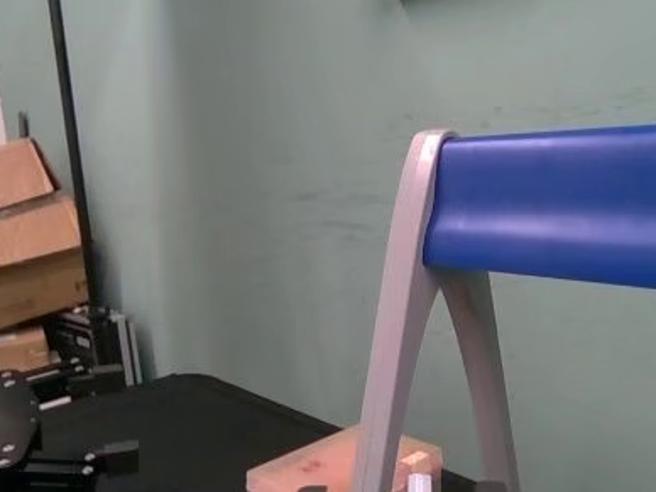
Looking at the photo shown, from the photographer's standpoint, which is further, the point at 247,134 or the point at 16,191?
the point at 16,191

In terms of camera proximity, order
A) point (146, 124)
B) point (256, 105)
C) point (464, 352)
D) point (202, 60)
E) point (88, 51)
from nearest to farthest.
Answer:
point (464, 352) < point (256, 105) < point (202, 60) < point (146, 124) < point (88, 51)

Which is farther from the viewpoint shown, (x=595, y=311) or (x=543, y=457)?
(x=543, y=457)

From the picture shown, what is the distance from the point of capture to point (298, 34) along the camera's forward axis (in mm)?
1041

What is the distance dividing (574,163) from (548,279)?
0.487 m

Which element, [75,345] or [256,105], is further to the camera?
[75,345]

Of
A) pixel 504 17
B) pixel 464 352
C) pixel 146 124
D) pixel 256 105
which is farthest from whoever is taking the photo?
pixel 146 124

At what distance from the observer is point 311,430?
0.646 metres

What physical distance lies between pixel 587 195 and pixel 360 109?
2.282ft

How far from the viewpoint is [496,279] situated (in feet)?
2.666

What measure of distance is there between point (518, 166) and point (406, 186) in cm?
6.3

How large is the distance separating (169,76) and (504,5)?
82.3cm

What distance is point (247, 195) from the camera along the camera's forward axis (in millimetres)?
1224

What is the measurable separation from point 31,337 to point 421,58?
127.6 cm

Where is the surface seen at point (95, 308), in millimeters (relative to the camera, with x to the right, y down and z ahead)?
(-389, 106, 1133)

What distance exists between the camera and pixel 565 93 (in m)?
0.703

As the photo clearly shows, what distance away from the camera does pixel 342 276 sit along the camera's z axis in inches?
41.16

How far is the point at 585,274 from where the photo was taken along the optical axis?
0.280 m

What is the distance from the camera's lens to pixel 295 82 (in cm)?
106.3

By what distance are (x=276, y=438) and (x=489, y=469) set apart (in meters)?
0.266

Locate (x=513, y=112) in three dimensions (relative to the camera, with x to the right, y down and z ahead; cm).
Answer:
(21.2, -15.2, 75.8)

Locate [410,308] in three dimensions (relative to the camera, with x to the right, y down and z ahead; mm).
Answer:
(43, 33, 344)

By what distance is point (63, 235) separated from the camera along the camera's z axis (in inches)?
68.12
